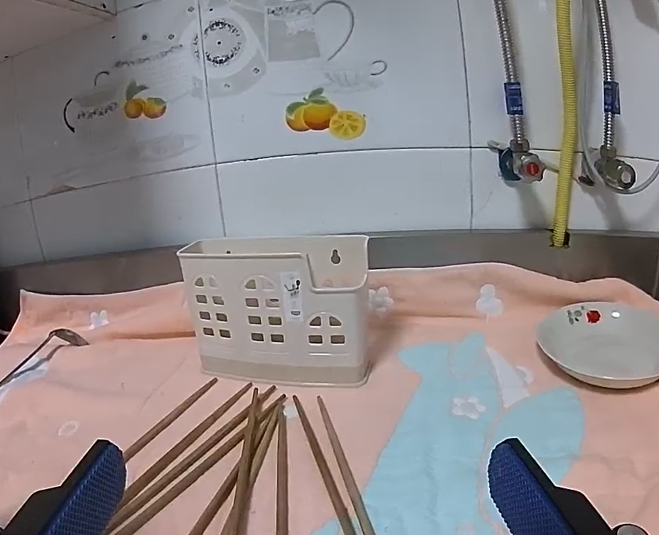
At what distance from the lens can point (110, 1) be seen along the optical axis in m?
0.490

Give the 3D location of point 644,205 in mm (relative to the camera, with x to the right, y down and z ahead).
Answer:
(458, -103, 534)

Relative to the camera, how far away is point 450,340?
532 millimetres

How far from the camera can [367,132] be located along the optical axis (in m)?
0.547

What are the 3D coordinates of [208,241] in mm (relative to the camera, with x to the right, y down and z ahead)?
(-137, -31, 498)

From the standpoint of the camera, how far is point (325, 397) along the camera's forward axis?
1.416ft

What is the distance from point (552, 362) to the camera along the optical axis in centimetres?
45.3

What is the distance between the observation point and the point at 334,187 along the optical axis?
57.3 cm

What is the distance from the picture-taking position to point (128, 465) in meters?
0.338

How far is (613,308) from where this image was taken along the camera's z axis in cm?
49.4

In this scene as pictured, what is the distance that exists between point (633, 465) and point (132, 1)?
77.7 centimetres

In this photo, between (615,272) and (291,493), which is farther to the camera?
(615,272)

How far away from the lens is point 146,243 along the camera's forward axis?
61.6 centimetres

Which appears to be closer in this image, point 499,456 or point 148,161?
point 499,456

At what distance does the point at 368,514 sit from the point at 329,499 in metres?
0.034

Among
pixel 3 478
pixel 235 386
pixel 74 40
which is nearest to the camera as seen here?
pixel 3 478

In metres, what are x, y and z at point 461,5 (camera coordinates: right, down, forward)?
(0.170, -0.337, 0.485)

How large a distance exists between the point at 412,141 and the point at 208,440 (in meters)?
0.419

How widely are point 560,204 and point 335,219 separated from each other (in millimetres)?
303

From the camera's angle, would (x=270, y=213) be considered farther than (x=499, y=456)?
Yes

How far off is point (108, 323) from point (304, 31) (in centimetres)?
49.4

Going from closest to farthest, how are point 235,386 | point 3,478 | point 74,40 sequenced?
1. point 3,478
2. point 235,386
3. point 74,40

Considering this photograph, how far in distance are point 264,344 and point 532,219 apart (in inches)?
15.23
